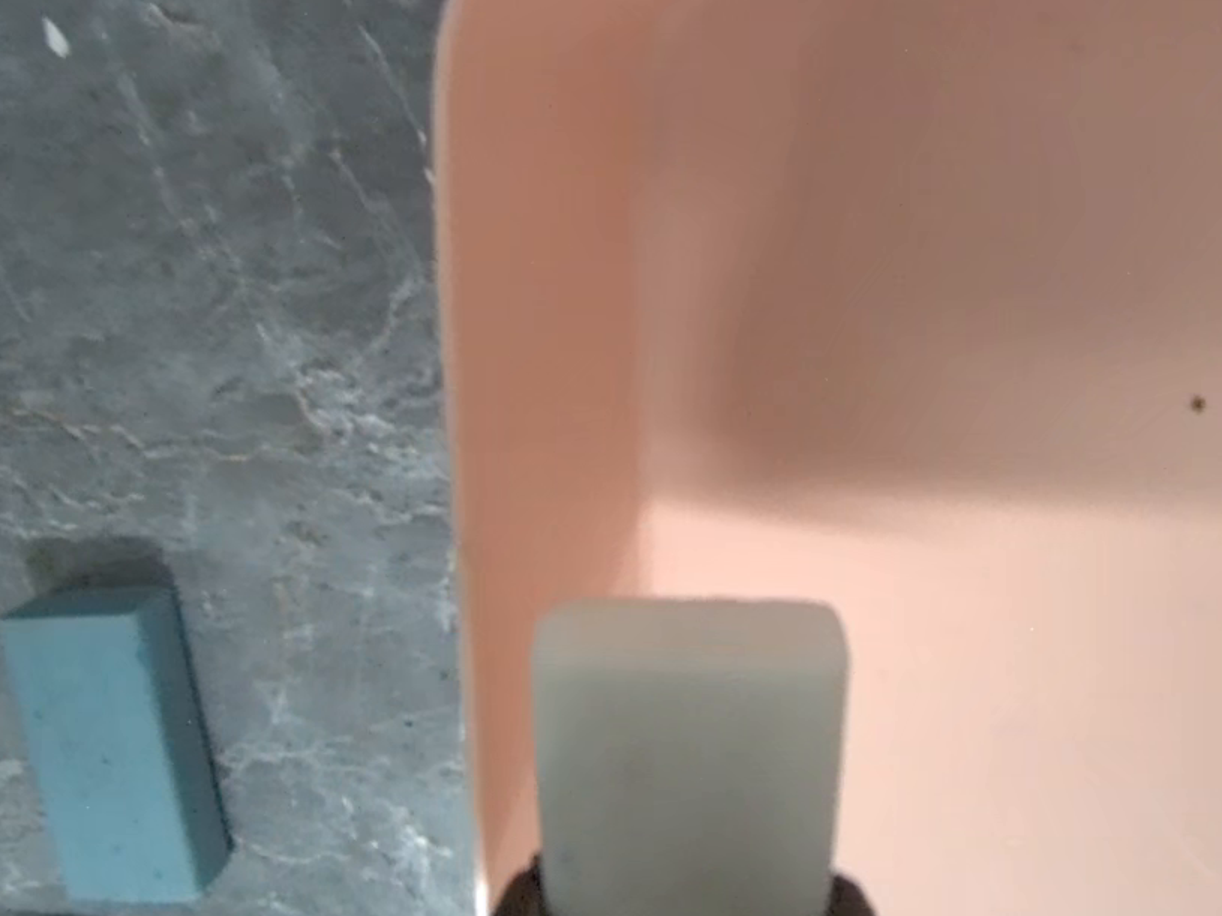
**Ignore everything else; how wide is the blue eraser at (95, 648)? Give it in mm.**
27 millimeters

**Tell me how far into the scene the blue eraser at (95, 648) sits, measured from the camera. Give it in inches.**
5.9 inches

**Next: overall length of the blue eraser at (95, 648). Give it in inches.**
1.9 inches

